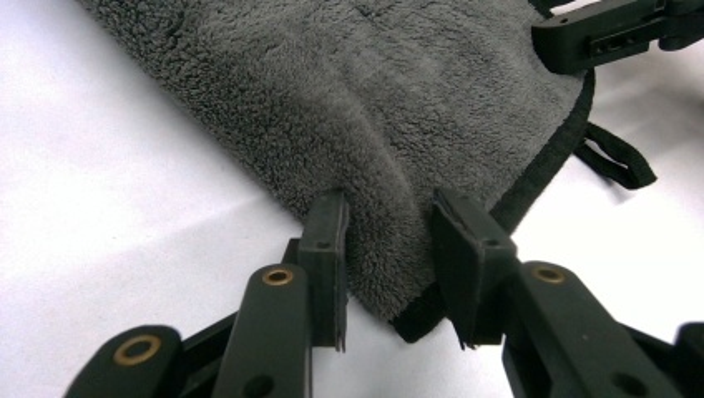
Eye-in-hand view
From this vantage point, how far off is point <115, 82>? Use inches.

4.8in from the camera.

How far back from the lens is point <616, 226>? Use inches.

That's 6.3in.

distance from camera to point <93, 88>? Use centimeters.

Close to 12.0cm.

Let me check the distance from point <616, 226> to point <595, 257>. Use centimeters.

I get 2.3cm.

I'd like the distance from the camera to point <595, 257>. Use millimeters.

The camera is 148mm from point <595, 257>.

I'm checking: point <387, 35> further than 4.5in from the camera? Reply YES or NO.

YES

